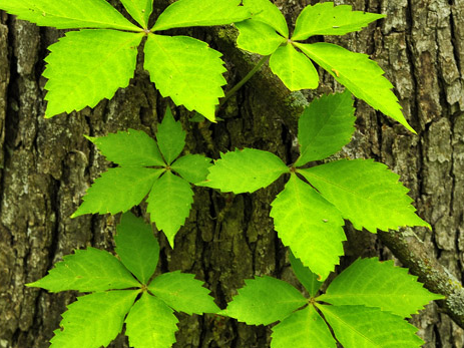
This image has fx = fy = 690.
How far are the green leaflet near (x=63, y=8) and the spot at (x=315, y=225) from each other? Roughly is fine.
roughly 17 centimetres
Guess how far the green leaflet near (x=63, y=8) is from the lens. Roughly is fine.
roughly 36 centimetres
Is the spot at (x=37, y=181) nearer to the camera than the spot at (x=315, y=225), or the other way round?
the spot at (x=315, y=225)
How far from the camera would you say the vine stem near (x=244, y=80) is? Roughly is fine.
roughly 40 centimetres
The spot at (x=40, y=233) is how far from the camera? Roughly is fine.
roughly 45 centimetres
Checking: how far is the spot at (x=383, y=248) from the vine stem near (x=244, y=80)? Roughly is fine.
roughly 14 centimetres
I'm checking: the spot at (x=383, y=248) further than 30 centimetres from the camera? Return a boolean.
true
